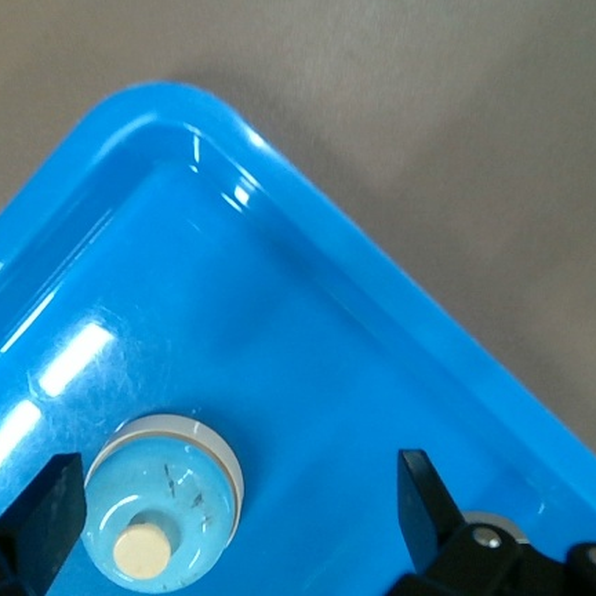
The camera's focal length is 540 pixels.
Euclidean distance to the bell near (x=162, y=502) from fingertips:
4.9 cm
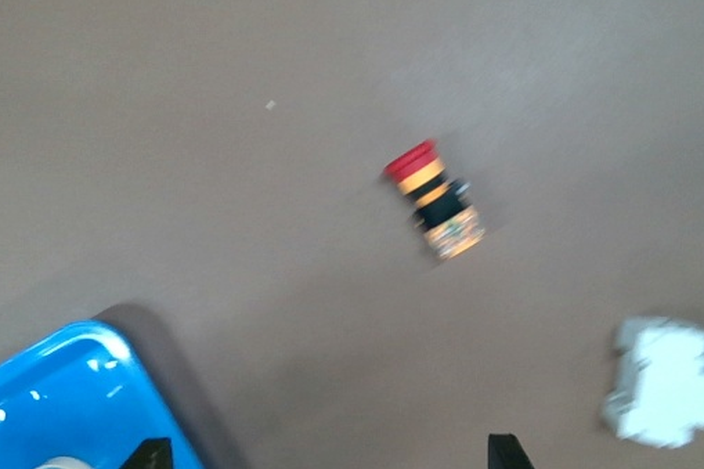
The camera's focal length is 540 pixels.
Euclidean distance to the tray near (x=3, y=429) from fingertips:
40.2 cm
